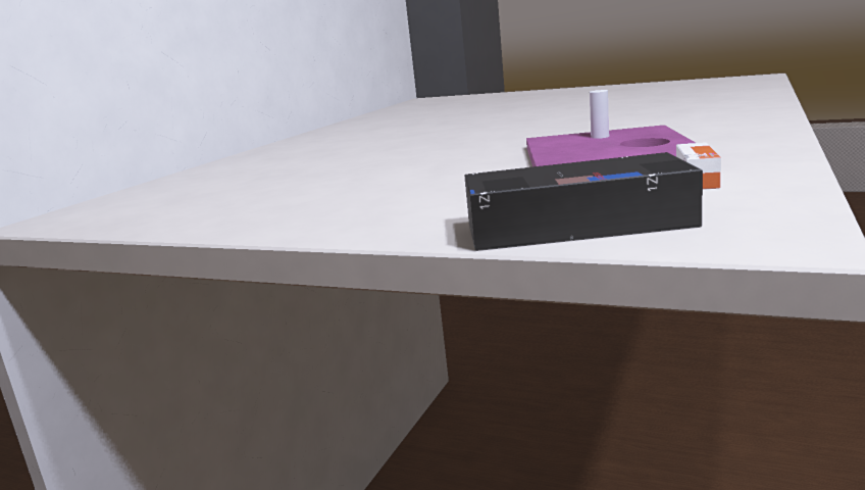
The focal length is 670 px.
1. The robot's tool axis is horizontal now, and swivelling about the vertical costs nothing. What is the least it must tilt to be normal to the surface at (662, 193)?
about 0°
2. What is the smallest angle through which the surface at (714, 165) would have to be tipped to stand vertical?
about 0°
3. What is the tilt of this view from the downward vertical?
about 72°
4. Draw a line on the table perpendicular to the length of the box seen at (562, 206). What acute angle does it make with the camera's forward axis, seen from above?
about 1°
